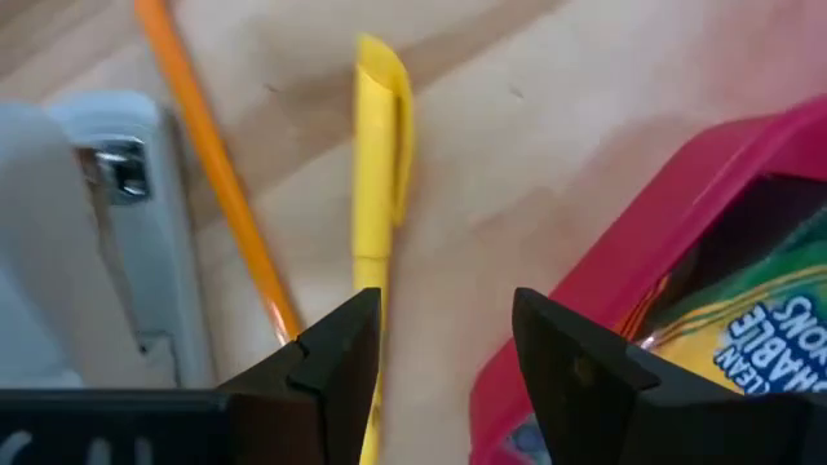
For the fingertips to be even with the yellow pen at 379,194, the arm must advance 29 millimetres.
The approach-axis offset between the TCP and the thin orange pencil at 220,168 is 30 millimetres.
The lateral offset of the yellow pen at 379,194 from the gripper fingertips is 21 millimetres left.
